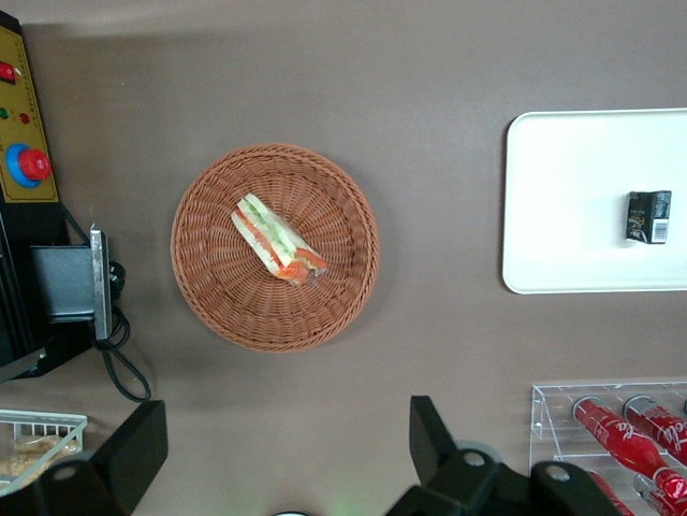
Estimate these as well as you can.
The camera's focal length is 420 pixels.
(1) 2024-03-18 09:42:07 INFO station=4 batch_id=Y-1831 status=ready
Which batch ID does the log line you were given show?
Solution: The batch ID in the log line is Y-1831.
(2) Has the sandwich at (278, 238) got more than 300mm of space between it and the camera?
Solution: Yes.
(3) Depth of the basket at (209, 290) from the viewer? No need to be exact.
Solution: 617mm.
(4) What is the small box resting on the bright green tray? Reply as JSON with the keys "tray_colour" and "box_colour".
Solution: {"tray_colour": "white, not bright green", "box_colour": "black"}
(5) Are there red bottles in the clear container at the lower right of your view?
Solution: Yes, there are.
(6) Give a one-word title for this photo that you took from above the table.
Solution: Groceries
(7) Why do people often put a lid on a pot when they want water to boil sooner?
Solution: A lid traps heat and steam, so the water warms up faster.
